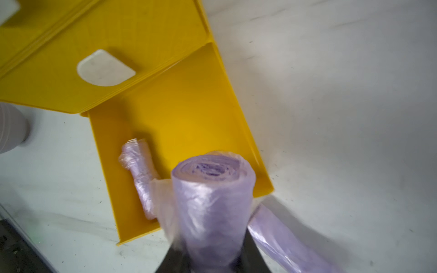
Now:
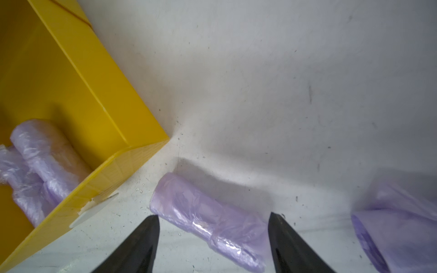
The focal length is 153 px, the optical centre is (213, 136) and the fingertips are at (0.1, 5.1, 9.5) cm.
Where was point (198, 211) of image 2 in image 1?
[292, 248]
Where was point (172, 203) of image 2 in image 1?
[272, 234]
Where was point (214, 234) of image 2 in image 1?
[304, 272]
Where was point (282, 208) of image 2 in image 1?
[356, 267]
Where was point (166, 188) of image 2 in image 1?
[263, 217]
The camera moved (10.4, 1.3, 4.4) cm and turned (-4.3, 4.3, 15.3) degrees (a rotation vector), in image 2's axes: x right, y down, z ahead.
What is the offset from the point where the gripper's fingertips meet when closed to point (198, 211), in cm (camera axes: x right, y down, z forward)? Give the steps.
Match in image 1: (292, 248)
Lens distortion: small
Corrected for the turn = (292, 248) rotated by (4.3, -4.3, -15.3) degrees = (298, 207)
Parallax in x = 298 - 198 = 100 px
Pixels from centre = 298 - 213 = 85 px
Depth = (focal length * move right - pixels from centre * move ahead) / parallax = (153 * 10.4 - 85 * 4.4) / 100 = (1591.2 - 374) / 100 = 1217.2 / 100 = 12.2 cm
Right of the camera: about -1.2 cm
Down from the camera: about 5.6 cm
From the fingertips = (right, down, depth) - fingertips = (-1.2, 5.6, 12.2) - (0.1, 5.1, 9.5) = (-1.3, 0.5, 2.7) cm
Between the fingers? no
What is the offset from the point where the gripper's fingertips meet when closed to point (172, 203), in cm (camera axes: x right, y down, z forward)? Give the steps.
Match in image 1: (272, 234)
Lens distortion: small
Corrected for the turn = (272, 234) rotated by (4.3, -4.3, -15.3) degrees = (278, 200)
Parallax in x = 278 - 172 = 106 px
Pixels from centre = 278 - 213 = 65 px
Depth = (focal length * move right - pixels from centre * move ahead) / parallax = (153 * 10.4 - 65 * 4.4) / 106 = (1591.2 - 286) / 106 = 1305.2 / 106 = 12.3 cm
Right of the camera: about -3.3 cm
Down from the camera: about 5.0 cm
From the fingertips = (right, down, depth) - fingertips = (-3.3, 5.0, 12.3) - (0.1, 5.1, 9.5) = (-3.4, -0.1, 2.8) cm
Between the fingers? no
